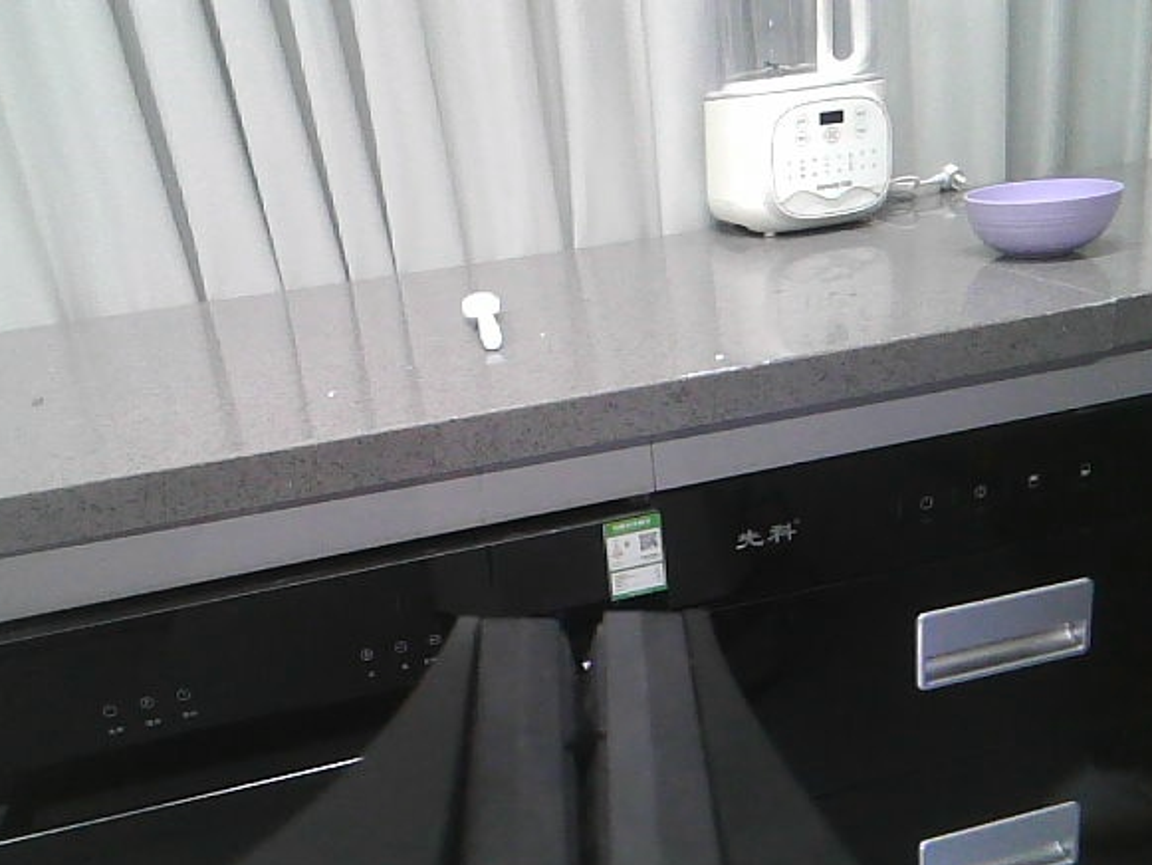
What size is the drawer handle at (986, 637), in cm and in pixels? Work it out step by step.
Physical span ≈ 16.1 cm
Edges: (916, 653), (1089, 615)
Apparent span = √((1089 − 916)² + (653 − 615)²) = 177 px
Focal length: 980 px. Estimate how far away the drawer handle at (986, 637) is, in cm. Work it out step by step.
Depth = focal length × physical span / apparent span = 980 × 16.1 / 177 = 89.1 cm
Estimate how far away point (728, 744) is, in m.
0.091
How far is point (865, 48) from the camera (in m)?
1.137
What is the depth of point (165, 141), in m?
1.187
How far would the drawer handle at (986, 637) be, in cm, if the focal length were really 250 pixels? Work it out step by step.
Depth = focal length × physical span / apparent span = 250 × 16.1 / 177 = 22.7 cm
